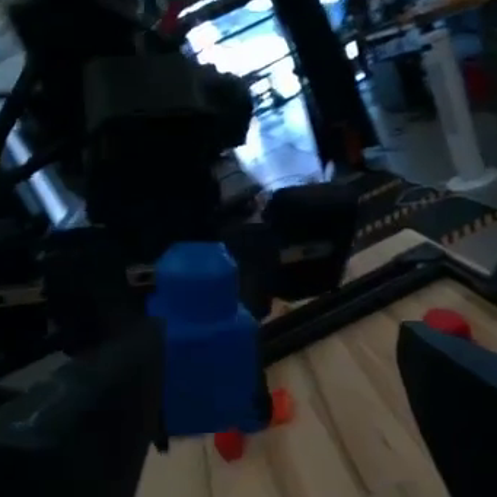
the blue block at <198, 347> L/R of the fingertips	Left
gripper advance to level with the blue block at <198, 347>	0.03 m
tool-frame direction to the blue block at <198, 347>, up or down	Down
